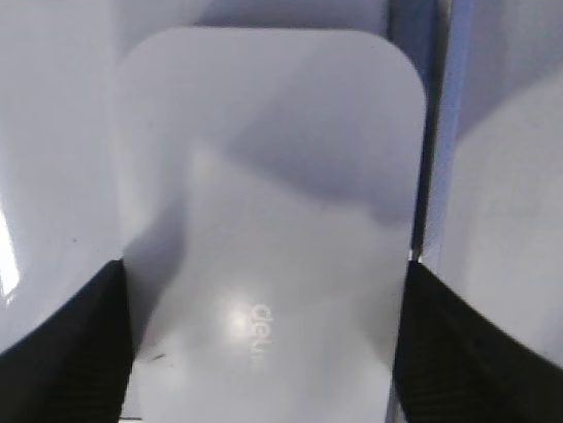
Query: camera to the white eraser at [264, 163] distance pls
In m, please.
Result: It's roughly 0.100 m from the lens.
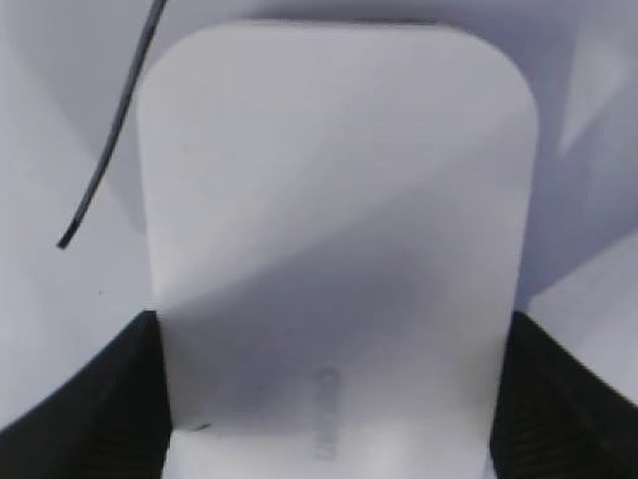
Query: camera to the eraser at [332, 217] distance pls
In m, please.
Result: It's roughly 0.101 m from the lens.
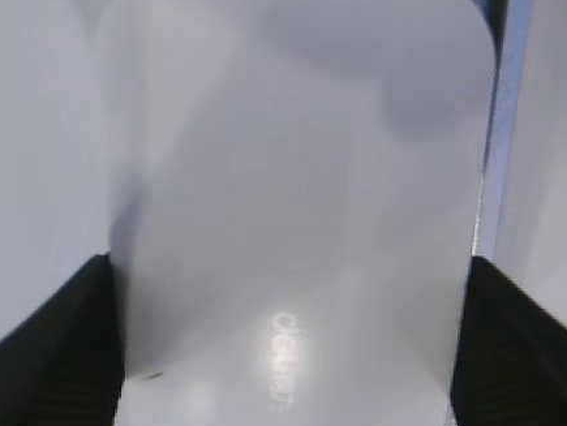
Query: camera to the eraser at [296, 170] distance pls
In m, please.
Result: It's roughly 0.102 m from the lens.
